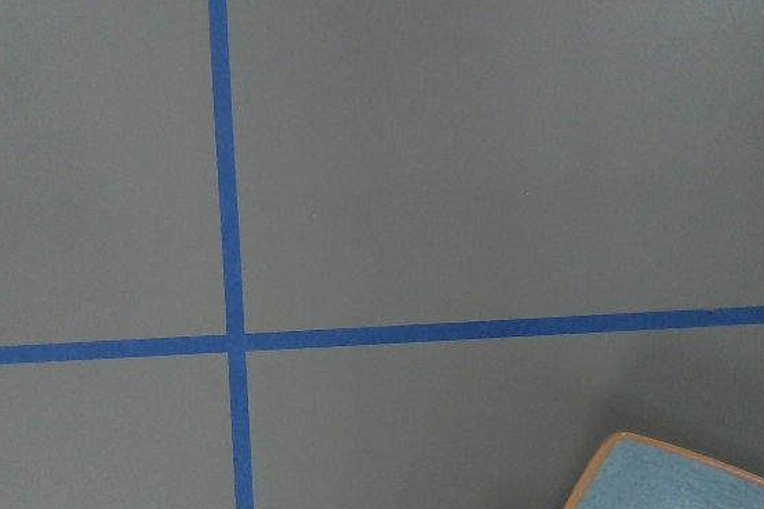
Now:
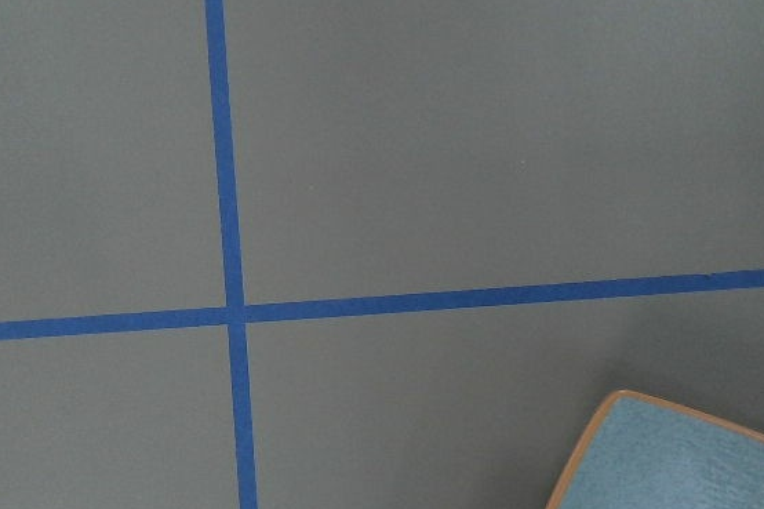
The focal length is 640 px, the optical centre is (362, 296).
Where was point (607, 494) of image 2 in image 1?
out of view
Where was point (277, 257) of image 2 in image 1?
[279, 285]
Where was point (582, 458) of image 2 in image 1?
[582, 499]
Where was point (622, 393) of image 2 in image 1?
[623, 436]
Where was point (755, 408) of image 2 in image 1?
[754, 444]
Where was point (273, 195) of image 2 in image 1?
[276, 223]
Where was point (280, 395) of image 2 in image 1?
[280, 423]
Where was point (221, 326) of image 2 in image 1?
[221, 354]
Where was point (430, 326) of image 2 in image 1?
[432, 357]
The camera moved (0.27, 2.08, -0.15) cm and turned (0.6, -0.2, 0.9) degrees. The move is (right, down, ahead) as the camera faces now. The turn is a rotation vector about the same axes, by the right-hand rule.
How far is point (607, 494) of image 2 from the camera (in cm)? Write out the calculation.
In image 1: out of view, so can't triangulate
Depth by eye ≈ 30.9 cm
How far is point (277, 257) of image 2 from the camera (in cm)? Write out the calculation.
In image 1: (279, 285)
Lens distortion: small
With the camera's turn undone = (279, 285) rotated by (-0.6, 0.2, -0.9) degrees = (281, 293)
Parallax in y = 293 - 257 = 36 px
Pixels from centre = 293 - 296 = -3 px
Depth = (focal length * move down - pixels from centre * move ahead) / parallax = (640 * 2.08 - (-3) * (-0.15)) / 36 = (1331.2 - 0.45) / 36 = 1330.75 / 36 = 37.0 cm
